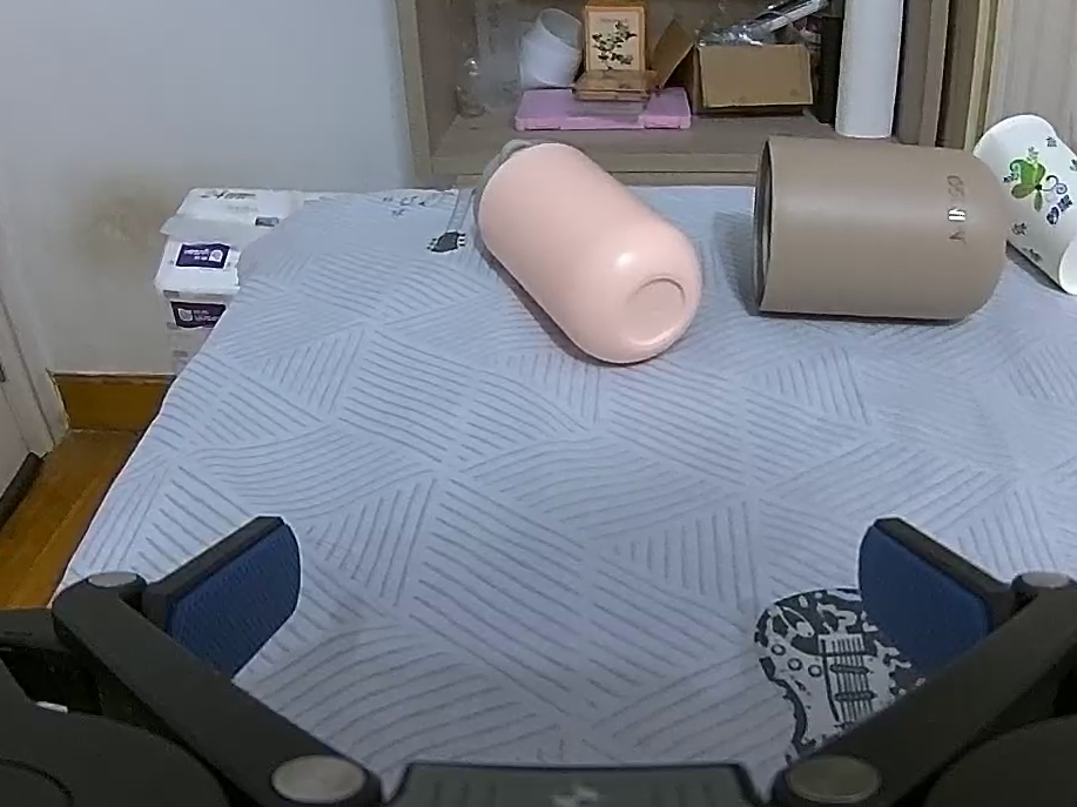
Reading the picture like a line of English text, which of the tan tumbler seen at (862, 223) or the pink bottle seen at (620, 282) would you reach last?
the tan tumbler
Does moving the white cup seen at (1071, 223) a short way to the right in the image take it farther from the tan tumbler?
yes
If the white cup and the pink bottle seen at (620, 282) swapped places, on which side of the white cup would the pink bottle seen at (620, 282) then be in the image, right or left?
right
